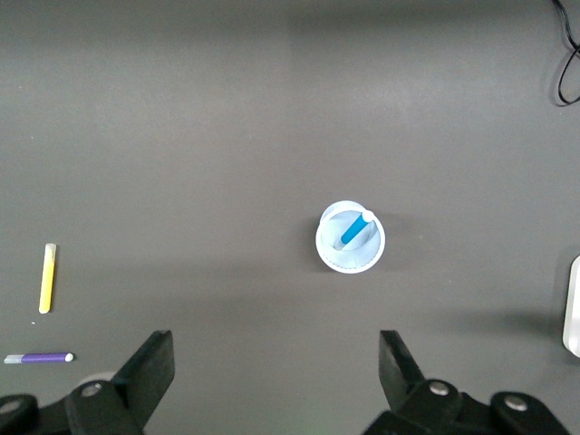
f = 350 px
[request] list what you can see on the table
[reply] I can see a white cup with a blue marker in it, a yellow marker, a purple marker, a black cable, part of a white object at the right edge, and black gripper parts at the bottom.
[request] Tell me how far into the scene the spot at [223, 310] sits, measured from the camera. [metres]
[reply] Approx. 0.601 m.
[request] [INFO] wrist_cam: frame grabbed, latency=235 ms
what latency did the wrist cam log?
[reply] The wrist cam logged a latency of 235 ms.
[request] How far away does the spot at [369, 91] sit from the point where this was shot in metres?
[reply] Approx. 0.519 m.
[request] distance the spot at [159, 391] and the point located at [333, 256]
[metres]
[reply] Approx. 0.392 m.
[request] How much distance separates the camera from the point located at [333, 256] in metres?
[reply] Approx. 0.511 m.
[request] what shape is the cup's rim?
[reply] Round, like a circle
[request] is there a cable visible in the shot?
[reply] Yes, a thin black cable is visible in the top right corner.
